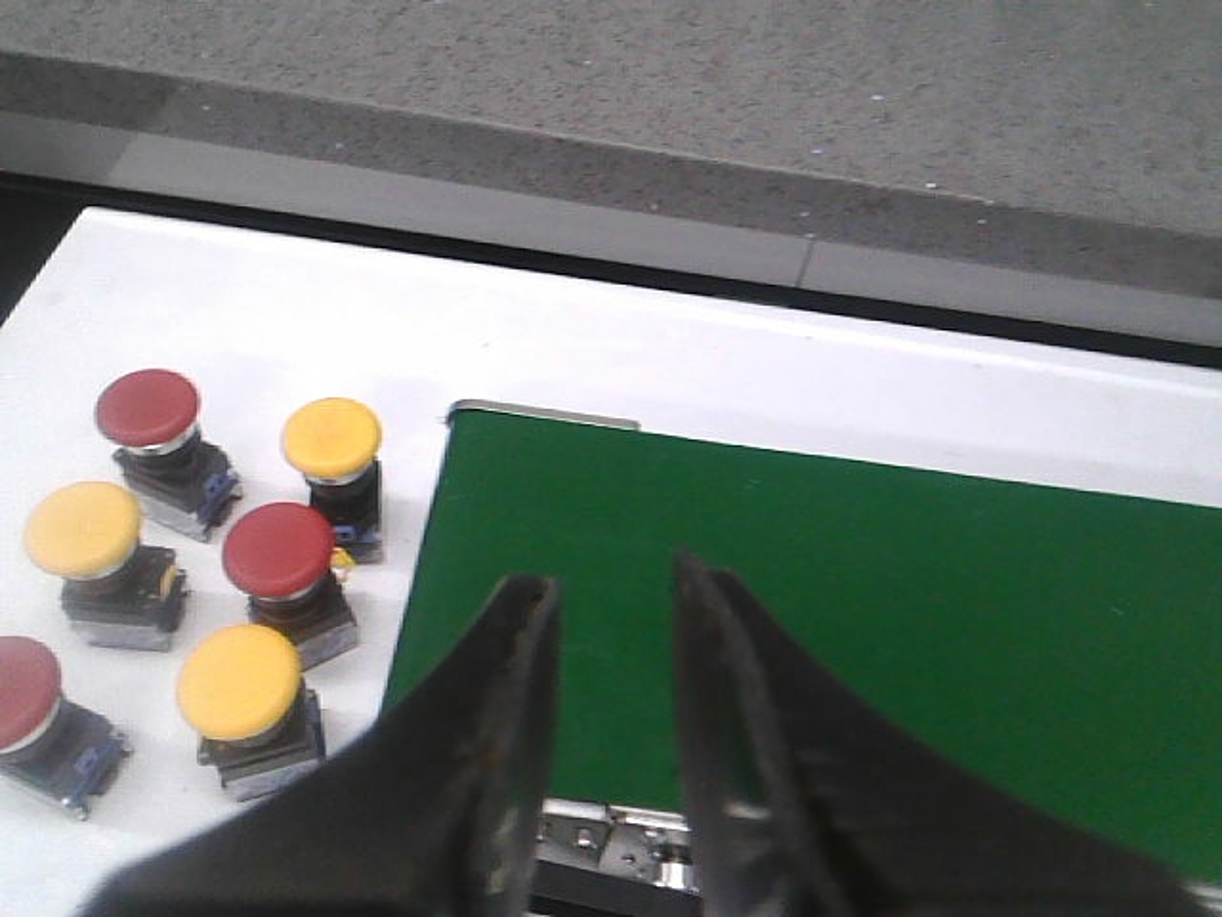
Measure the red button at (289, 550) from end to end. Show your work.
Real size ~ 3.6 cm
Edge pixels: (224, 550), (331, 550)
Apparent size = 331 - 224 = 107 px
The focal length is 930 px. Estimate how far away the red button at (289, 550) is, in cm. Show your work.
Distance from the camera = focal length * real size / apparent size = 930 * 3.6 / 107 = 31.3 cm
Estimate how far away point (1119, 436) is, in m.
0.50
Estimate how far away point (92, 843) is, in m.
0.34
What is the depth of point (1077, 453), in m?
0.49
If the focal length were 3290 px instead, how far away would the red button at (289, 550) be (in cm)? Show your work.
Distance from the camera = focal length * real size / apparent size = 3290 * 3.6 / 107 = 110.7 cm
